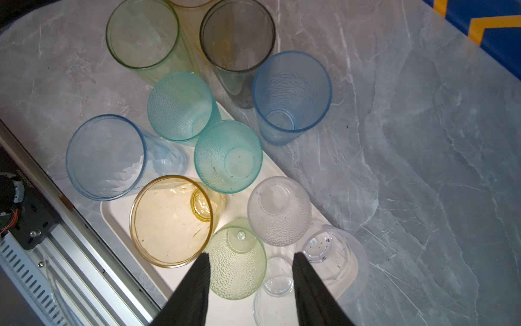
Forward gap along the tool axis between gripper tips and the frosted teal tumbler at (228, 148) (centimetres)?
Still 12.9 cm.
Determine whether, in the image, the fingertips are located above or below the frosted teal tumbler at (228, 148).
The fingertips appear below the frosted teal tumbler at (228, 148) in the image.
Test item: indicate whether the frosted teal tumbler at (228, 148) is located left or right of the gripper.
It's left for the frosted teal tumbler at (228, 148).
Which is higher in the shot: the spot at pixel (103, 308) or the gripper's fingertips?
The gripper's fingertips are higher in the shot.
